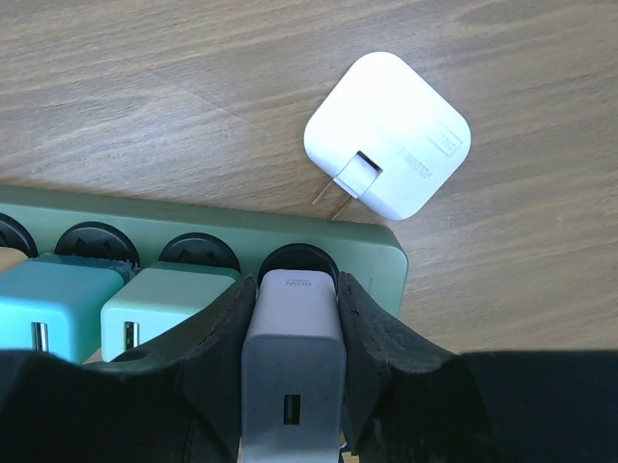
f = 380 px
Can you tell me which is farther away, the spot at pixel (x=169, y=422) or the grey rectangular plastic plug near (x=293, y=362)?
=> the grey rectangular plastic plug near (x=293, y=362)
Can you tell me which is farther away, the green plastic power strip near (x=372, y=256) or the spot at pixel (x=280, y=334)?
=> the green plastic power strip near (x=372, y=256)
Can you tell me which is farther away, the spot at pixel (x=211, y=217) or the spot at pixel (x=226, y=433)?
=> the spot at pixel (x=211, y=217)
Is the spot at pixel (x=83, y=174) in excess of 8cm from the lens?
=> yes
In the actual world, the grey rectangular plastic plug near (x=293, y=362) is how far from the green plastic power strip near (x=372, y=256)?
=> 7.9cm
